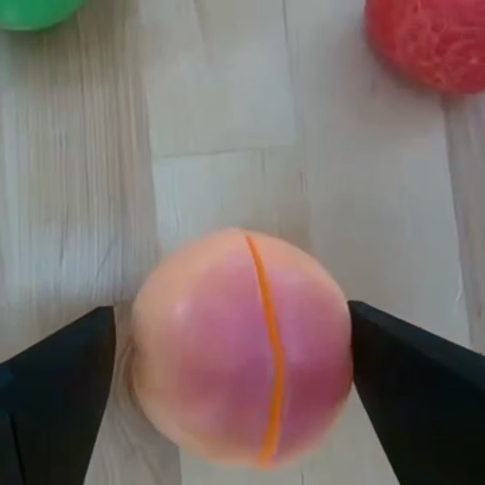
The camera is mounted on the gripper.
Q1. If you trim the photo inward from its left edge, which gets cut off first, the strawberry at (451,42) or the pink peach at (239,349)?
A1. the pink peach

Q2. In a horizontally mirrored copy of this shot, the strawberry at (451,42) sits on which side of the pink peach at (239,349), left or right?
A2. left

